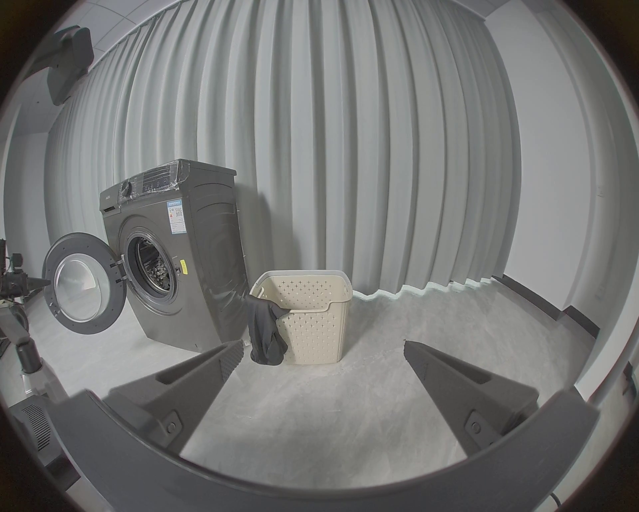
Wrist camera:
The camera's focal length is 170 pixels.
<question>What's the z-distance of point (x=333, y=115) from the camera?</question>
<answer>80.1 cm</answer>
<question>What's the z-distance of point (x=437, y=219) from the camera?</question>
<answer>100.3 cm</answer>
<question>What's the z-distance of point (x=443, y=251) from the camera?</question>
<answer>111.8 cm</answer>
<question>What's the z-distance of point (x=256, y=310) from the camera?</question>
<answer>55.0 cm</answer>
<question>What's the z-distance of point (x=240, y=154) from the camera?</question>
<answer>85.1 cm</answer>
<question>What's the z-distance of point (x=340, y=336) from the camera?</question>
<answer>63.1 cm</answer>
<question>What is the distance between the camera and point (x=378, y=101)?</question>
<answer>75.0 cm</answer>
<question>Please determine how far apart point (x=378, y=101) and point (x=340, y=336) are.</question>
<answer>122.2 cm</answer>
